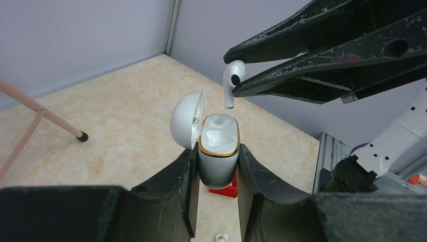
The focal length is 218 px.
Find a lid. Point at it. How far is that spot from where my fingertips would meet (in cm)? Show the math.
Where the fingertips would meet: at (216, 149), depth ≈ 14.9 cm
Lid: at (185, 121), depth ≈ 11.6 cm
Forward = object depth − fingertip depth = 11.6 − 14.9 = -3.3 cm
Right of the fingertips ≈ -1.7 cm
Down from the fingertips ≈ -1.9 cm
Total distance = √(forward² + right² + down²) = √((-3.3)² + (-1.7)² + (-1.9)²) = 4.2 cm
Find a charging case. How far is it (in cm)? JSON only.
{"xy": [219, 163], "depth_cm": 11.1}
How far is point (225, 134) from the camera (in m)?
0.122
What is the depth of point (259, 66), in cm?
81.5
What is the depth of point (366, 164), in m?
0.465
